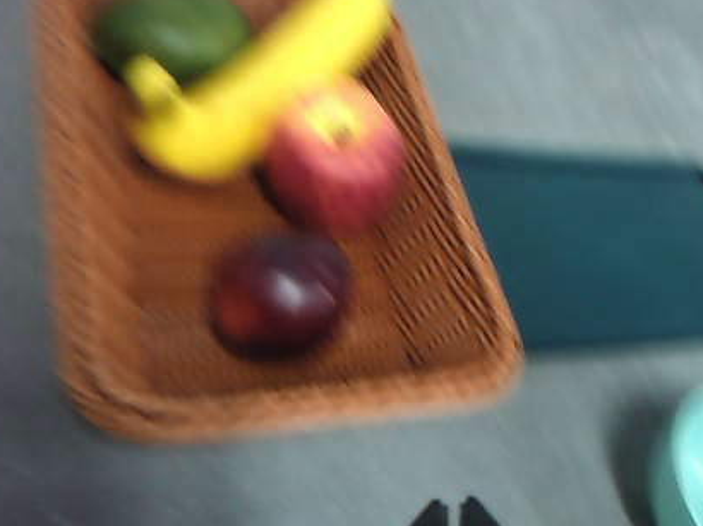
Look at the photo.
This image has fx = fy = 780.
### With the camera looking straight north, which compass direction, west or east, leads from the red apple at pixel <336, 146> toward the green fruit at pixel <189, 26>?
west

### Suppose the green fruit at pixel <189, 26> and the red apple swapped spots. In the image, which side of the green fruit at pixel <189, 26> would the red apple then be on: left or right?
left

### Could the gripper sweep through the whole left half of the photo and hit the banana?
yes

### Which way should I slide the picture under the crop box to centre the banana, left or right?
right

